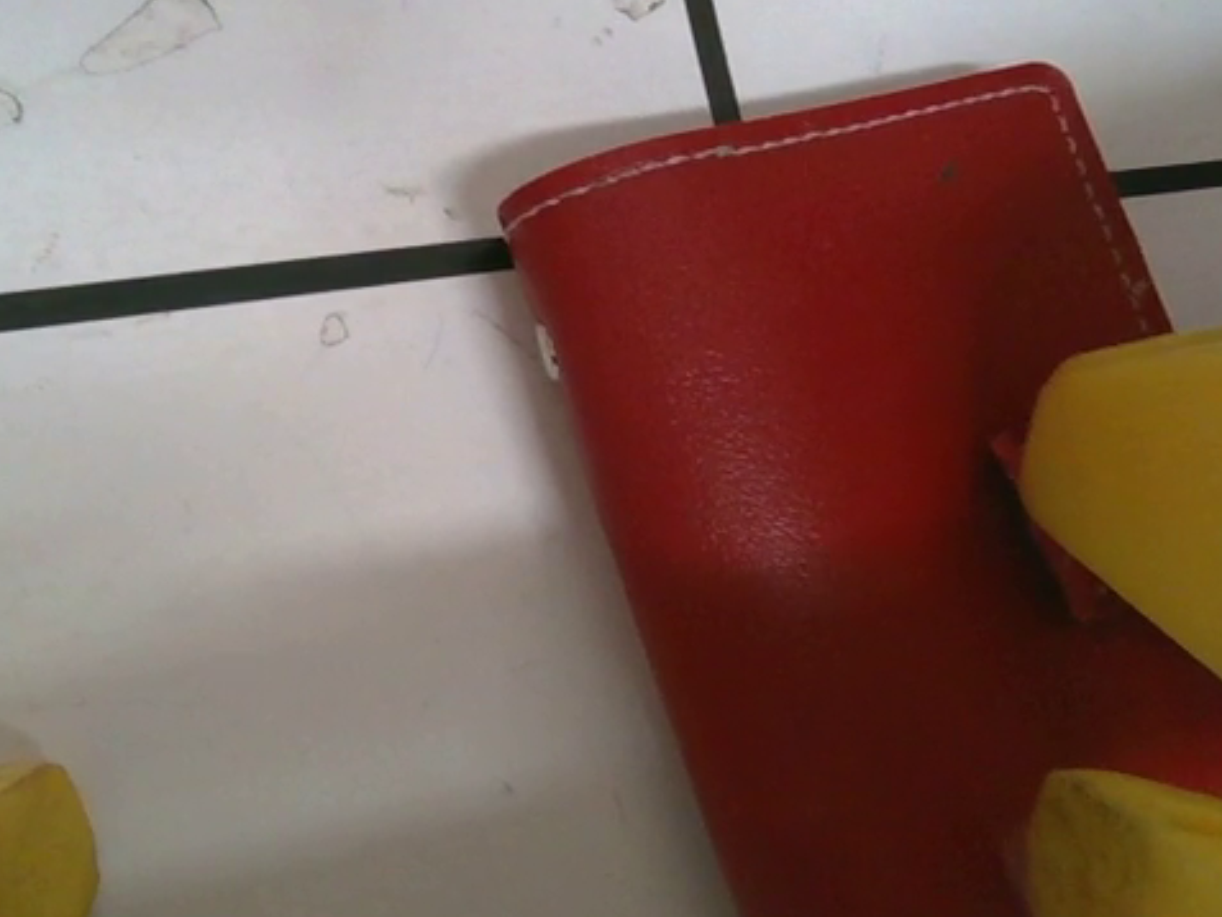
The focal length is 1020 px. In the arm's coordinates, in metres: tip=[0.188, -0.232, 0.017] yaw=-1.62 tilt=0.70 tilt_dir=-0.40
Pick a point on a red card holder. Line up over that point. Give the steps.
Red card holder: pixel (803, 313)
Spot straight below the gripper: (520, 798)
Error right in the image ≈ 0.026 m
Error up in the image ≈ 0.049 m
Image right, in the arm's axes = (cos(yaw), sin(yaw)) = (cos(-1.62), sin(-1.62)) = (-0.049, -0.999)
Image up, in the arm's axes = (-sin(yaw), cos(yaw)) = (0.999, -0.049)
Move = error right × image right + error up × image up = 0.026 × (-0.049, -0.999) + 0.049 × (0.999, -0.049) = (0.048, -0.028) m
New position = tip + move = (0.188, -0.232) + (0.048, -0.028) = (0.236, -0.260) m
Length of the move = √(0.048² + (-0.028)²) = 0.056 m
Already lined up (within 0.02 m)? 0.056 ≥ 0.02, so no
